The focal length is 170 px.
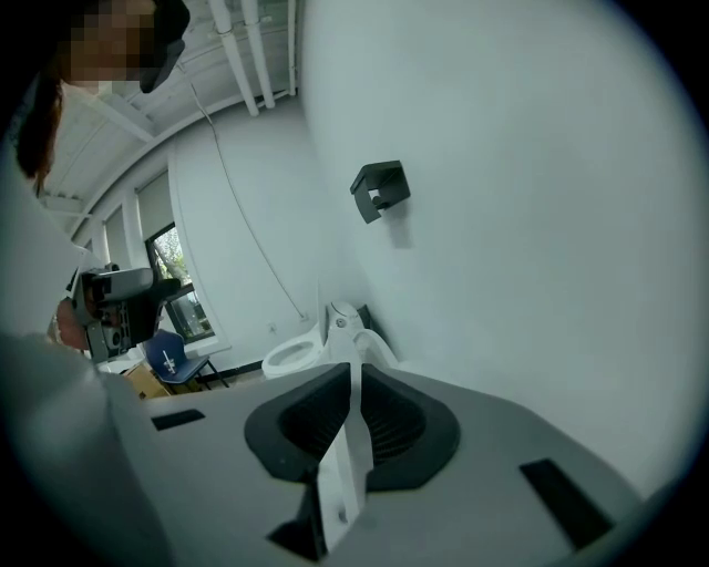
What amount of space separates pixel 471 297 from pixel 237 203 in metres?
1.761

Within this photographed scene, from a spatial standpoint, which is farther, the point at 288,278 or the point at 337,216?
the point at 288,278

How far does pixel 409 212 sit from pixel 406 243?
0.103 m

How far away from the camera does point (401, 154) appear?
1.179ft

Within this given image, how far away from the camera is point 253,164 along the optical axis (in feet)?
3.944

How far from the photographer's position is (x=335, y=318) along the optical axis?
0.819 metres

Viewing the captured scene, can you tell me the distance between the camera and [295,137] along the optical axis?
1.238 meters

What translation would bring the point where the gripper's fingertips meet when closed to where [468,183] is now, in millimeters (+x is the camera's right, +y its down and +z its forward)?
(202, -225, 128)

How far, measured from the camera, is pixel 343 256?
151.8 centimetres

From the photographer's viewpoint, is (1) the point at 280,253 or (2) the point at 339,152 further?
(1) the point at 280,253

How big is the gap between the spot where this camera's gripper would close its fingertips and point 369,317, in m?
1.296

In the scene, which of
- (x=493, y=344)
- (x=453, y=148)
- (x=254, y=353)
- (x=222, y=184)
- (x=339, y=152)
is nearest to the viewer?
(x=453, y=148)

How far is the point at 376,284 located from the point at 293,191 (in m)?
1.122

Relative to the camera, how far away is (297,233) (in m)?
1.402

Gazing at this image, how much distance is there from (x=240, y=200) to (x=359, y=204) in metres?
1.368

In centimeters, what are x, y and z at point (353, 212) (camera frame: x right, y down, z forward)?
(-1.0, -39.1, 89.1)

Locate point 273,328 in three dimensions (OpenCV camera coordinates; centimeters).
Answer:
(-79.9, 44.7, 149.8)

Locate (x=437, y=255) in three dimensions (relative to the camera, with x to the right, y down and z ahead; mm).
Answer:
(202, -67, 390)

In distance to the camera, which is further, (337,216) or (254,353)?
(254,353)

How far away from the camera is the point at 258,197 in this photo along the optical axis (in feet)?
4.179

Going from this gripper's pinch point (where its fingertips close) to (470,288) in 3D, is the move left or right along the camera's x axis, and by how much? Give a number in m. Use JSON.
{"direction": "right", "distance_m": 0.251}

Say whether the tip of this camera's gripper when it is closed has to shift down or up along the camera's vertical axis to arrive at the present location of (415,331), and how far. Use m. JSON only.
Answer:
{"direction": "down", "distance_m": 0.148}

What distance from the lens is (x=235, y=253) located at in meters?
1.312

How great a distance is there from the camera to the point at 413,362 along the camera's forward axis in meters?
0.774

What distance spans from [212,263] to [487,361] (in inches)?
76.19

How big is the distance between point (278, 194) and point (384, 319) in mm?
1359

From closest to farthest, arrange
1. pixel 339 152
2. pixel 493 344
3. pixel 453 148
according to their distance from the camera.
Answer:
1. pixel 453 148
2. pixel 493 344
3. pixel 339 152
